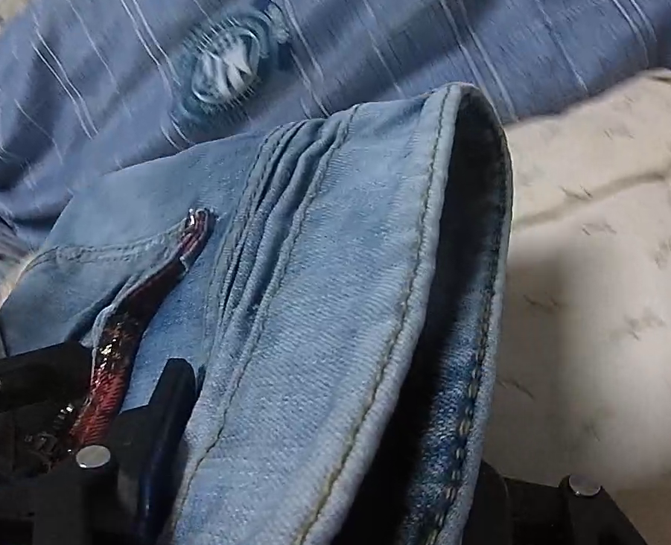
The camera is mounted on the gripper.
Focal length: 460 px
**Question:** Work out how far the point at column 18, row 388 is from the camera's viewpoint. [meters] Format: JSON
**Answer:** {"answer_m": 0.119}

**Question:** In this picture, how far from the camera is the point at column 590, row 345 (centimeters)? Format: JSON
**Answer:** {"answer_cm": 18.9}

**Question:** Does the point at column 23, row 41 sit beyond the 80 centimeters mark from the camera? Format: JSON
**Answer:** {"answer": false}

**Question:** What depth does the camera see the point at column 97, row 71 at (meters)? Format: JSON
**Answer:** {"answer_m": 0.496}

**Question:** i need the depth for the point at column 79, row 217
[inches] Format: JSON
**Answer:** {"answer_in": 7.7}

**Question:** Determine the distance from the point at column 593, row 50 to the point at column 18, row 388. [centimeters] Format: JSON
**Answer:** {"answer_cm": 44.2}

